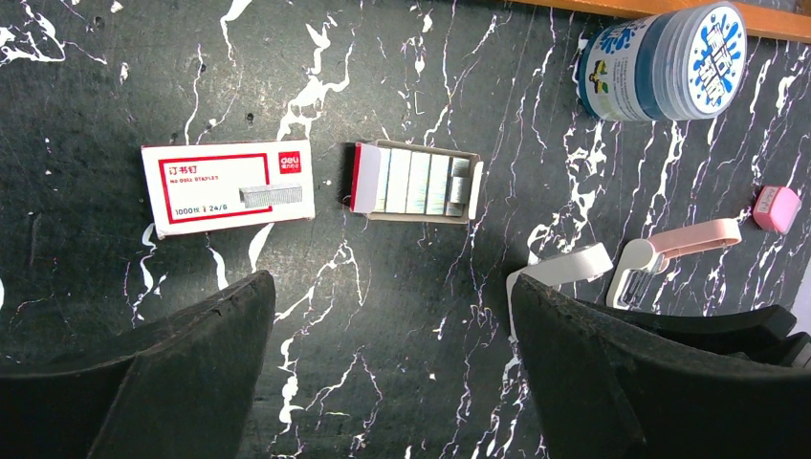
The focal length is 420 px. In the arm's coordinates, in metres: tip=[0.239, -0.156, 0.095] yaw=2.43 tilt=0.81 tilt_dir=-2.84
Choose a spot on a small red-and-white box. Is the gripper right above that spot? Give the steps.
Small red-and-white box: pixel (224, 185)
Where the gripper would land: (318, 237)
Error right in the picture ≈ -0.045 m
Error up in the picture ≈ 0.031 m
Picture right, in the arm's axes = (cos(yaw), sin(yaw)) = (cos(2.43), sin(2.43)) = (-0.757, 0.653)
Picture up, in the arm's axes = (-sin(yaw), cos(yaw)) = (-0.653, -0.757)
Move = error right × picture right + error up × picture up = -0.045 × (-0.757, 0.653) + 0.031 × (-0.653, -0.757) = (0.014, -0.053) m
Target = tip + move = (0.239, -0.156) + (0.014, -0.053) = (0.253, -0.209) m
Distance to move = √(0.014² + (-0.053)²) = 0.055 m
Lined up (within 0.02 m)? 0.055 ≥ 0.02, so no
